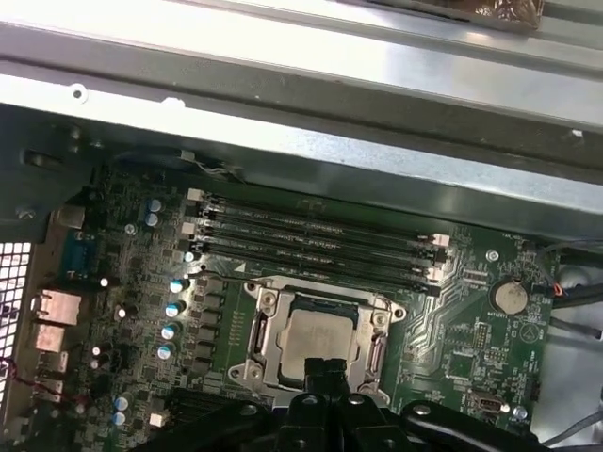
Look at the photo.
**Is the small square silvery-beige cpu at pixel (316, 340) nearer than 10 cm to the camera or not?**
no

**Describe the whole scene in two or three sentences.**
A green computer motherboard sits inside a metal case, seen from above. A square processor is held in a metal socket frame, with long dark memory slots beside it and a round coin battery to the right. A black gripper reaches in from the bottom edge, and metal rails run across the top.

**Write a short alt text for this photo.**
Black gripper over an open computer's motherboard

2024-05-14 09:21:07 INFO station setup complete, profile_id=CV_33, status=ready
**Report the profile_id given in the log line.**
The profile_id is CV_33.

**Can you tell how far the surface at (108, 222) is from the camera?**
Along the camera's viewing axis, the surface at (108, 222) is 23.5 cm out.

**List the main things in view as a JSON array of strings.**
["motherboard", "processor", "metal socket frame", "memory slots", "coin battery", "capacitors", "cables", "metal case", "black gripper"]

**What distance is the surface at (535, 409) from the camera at?**
The surface at (535, 409) is at a depth of 24.7 cm.

**the point at pixel (266, 326) further than 50 cm from cam**
no

